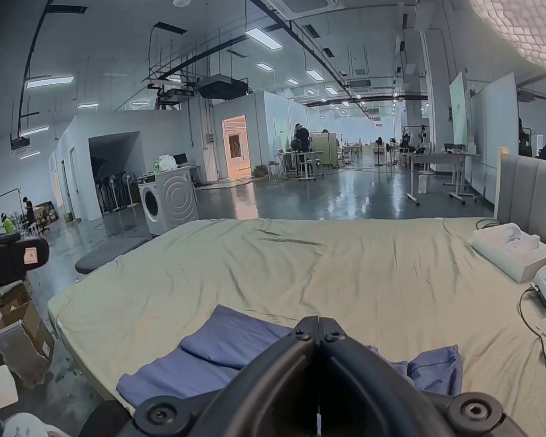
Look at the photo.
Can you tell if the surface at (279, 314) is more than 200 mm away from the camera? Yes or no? Yes.
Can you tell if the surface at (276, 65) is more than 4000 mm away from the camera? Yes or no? Yes.
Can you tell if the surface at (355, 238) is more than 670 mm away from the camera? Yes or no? Yes.
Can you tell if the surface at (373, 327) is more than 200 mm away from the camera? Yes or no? Yes.
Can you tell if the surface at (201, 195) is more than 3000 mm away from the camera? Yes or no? Yes.
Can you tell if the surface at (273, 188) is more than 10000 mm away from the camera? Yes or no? No.
